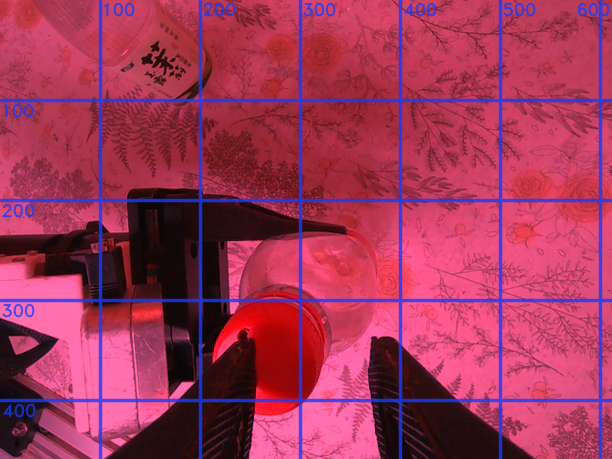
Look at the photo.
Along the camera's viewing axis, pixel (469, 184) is 0.316 metres out.
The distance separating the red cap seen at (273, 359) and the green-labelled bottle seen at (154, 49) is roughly 0.261 metres.
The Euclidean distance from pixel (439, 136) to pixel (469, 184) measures 0.049 metres.
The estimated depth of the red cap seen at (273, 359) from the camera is 0.100 metres.
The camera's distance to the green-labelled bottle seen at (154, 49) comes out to 0.271 metres.
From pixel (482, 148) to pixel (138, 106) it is 0.344 metres.
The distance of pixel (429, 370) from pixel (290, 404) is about 0.259 metres.
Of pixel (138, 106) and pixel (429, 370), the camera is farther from pixel (138, 106).
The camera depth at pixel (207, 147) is 0.374 metres.
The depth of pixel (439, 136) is 0.322 metres.
